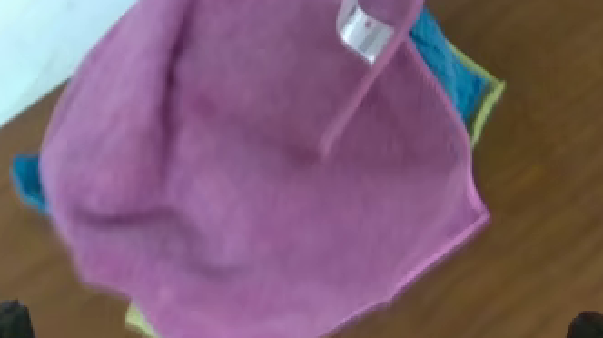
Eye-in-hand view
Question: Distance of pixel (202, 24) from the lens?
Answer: That's 28 cm.

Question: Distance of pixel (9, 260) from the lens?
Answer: That's 36 cm.

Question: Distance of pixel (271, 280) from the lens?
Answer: That's 27 cm.

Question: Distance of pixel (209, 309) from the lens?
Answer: That's 27 cm.

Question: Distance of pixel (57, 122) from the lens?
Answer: That's 30 cm.

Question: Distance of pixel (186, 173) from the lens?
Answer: That's 27 cm.

